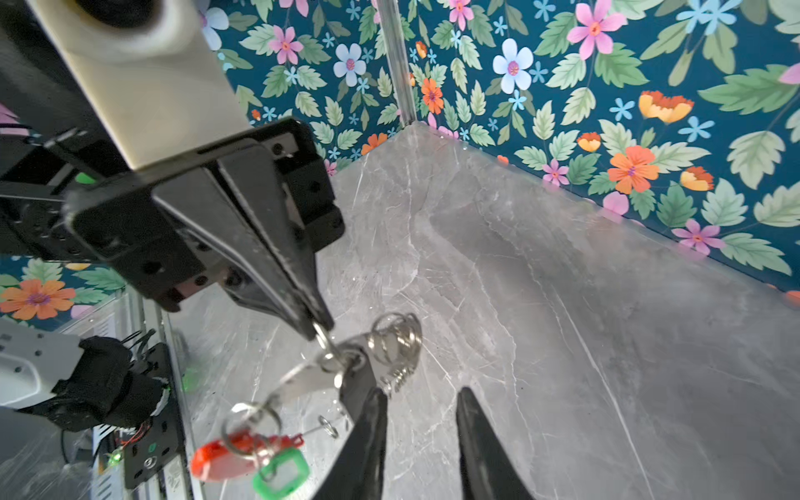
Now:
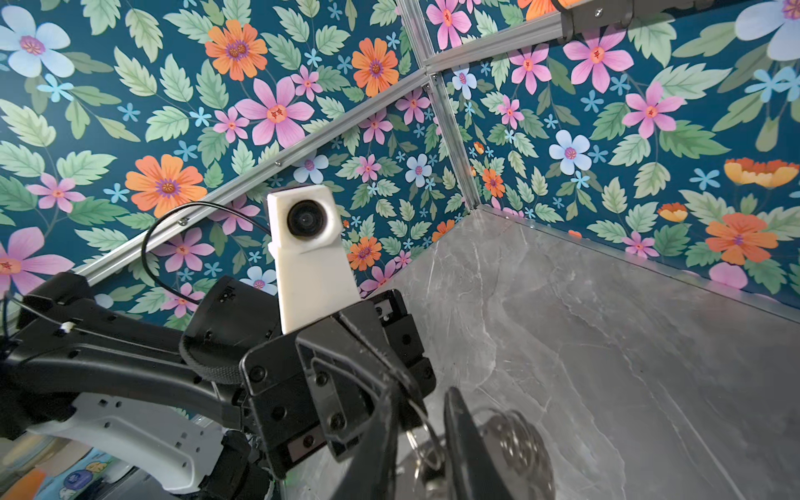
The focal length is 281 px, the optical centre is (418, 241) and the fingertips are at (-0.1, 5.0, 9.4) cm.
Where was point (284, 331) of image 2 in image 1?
[130, 164]
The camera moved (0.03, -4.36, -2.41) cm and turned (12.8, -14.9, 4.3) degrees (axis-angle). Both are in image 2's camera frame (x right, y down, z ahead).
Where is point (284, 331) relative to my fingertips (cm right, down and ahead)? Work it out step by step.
Match in image 1: (130, 164)
Lens distortion: small, but non-square pixels can throw off triangulation
Estimated depth ≈ 16.9 cm
Right of the camera ≈ -8.1 cm
Down from the camera ≈ 5.1 cm
From the fingertips = (right, down, depth) − fingertips = (-8.1, 5.1, 16.9) − (-0.1, 5.0, 9.4) = (-8.0, 0.1, 7.5) cm
Would the fingertips close on that exact spot? no
